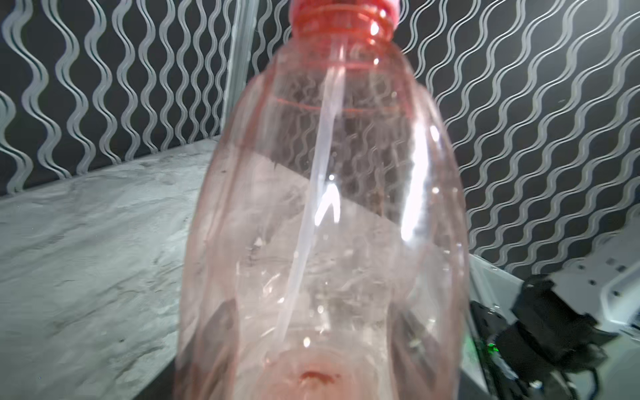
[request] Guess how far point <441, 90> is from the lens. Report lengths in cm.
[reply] It's roughly 50.4 centimeters from the lens.
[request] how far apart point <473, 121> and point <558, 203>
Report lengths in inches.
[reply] They're about 10.9 inches apart.
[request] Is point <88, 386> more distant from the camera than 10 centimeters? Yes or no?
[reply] yes
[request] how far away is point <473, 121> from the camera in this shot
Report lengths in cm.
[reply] About 50.8 centimeters.
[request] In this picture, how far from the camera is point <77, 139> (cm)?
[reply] Roughly 35.3 centimeters.
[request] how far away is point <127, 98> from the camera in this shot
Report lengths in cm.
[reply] About 39.6 centimeters from the camera.
